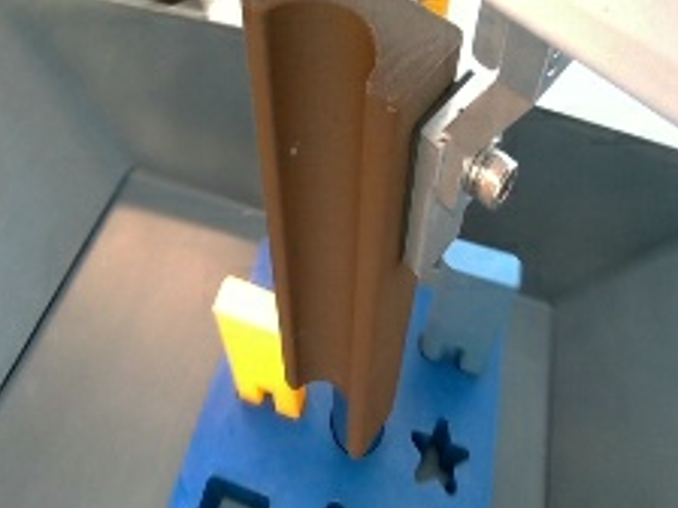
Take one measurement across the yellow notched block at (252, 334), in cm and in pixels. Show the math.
Real size: about 10.7 cm
Edge pixels: (234, 278), (278, 414)
Size in the image = sqrt((278 - 234)^2 + (414 - 278)^2) = 143 px
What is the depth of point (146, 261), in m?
0.504
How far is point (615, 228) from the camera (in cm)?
42.2
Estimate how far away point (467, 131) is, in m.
0.107
